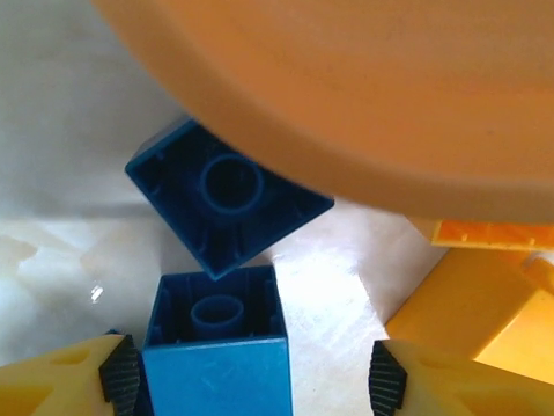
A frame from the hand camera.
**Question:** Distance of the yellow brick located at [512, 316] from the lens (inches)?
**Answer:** 4

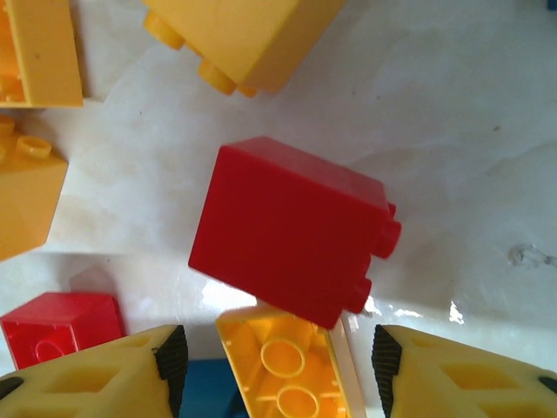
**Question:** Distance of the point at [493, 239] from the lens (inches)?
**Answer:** 4

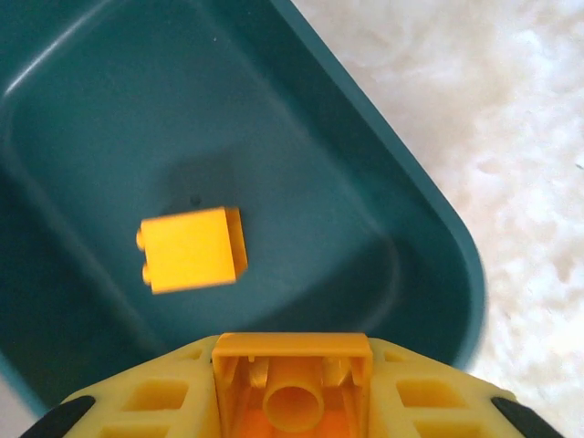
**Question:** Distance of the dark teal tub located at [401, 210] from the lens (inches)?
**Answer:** 6

